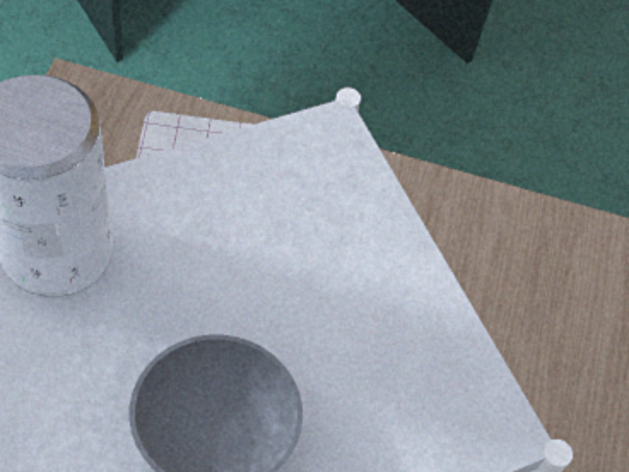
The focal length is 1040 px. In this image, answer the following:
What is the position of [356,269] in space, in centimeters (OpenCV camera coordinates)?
(2.5, 2.0, 63.1)

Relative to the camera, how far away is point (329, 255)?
634 millimetres

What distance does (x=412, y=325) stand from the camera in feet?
2.013

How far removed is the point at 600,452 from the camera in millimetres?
921

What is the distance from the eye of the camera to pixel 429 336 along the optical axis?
2.004 feet

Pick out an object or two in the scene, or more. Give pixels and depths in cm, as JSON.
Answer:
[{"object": "bowl", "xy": [216, 414], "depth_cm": 56.4}, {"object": "can", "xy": [43, 182], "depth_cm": 50.4}]

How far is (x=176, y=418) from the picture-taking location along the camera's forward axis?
56.1cm

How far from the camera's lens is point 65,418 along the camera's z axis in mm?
558

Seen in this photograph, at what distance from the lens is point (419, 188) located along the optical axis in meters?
1.061

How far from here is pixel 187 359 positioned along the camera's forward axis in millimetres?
567
